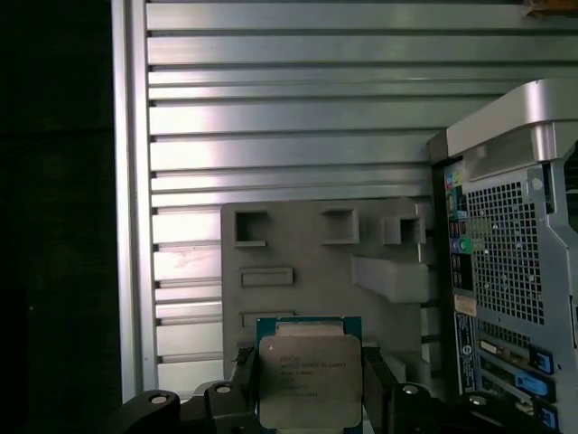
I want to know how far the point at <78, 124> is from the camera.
117.7 cm
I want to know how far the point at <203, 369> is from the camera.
38.3 cm
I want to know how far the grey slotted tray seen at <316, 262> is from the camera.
39.2 cm
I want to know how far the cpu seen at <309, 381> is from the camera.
14.7 cm
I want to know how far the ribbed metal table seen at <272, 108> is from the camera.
40.5 cm
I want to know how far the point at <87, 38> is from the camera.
119.4 cm
